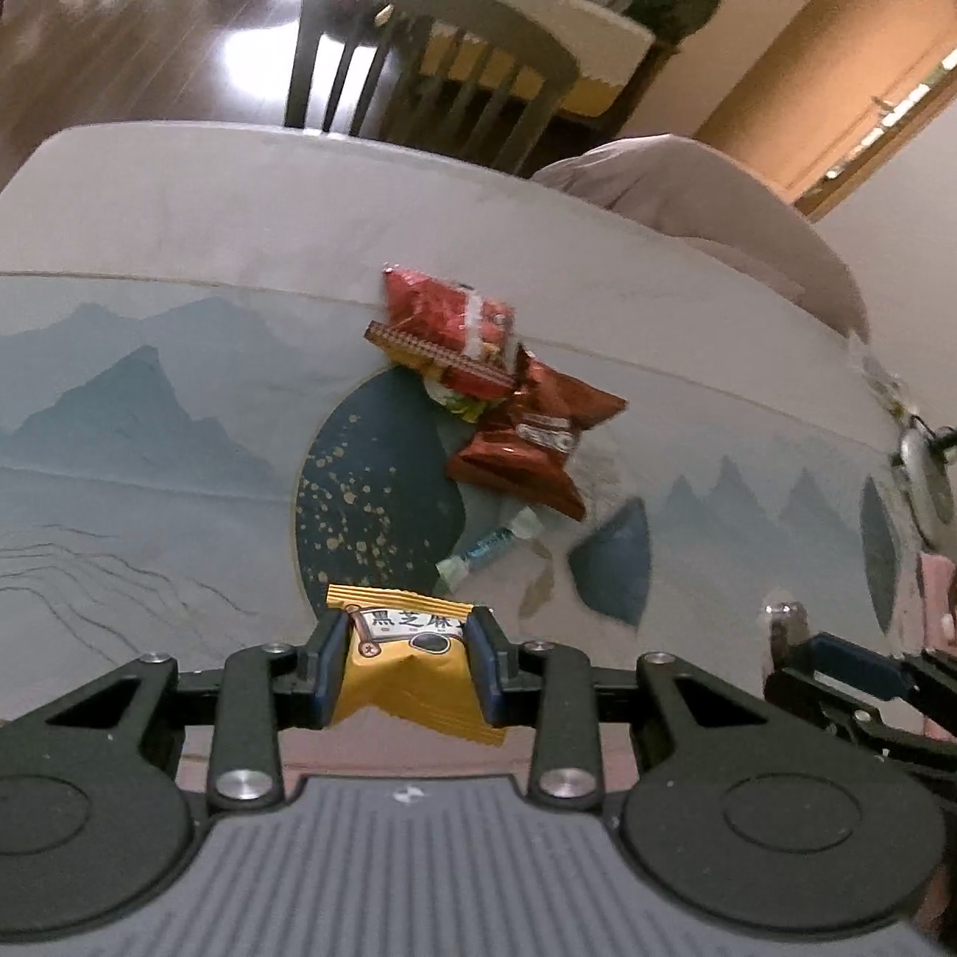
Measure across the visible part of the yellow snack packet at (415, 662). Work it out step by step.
Real size ≈ 3.5 cm
Edge pixels: (408, 719), (425, 596)
Apparent size = √((425 − 408)² + (719 − 596)²) = 124 px
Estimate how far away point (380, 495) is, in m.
0.327
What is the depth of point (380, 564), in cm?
31.4
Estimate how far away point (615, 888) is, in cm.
4.1
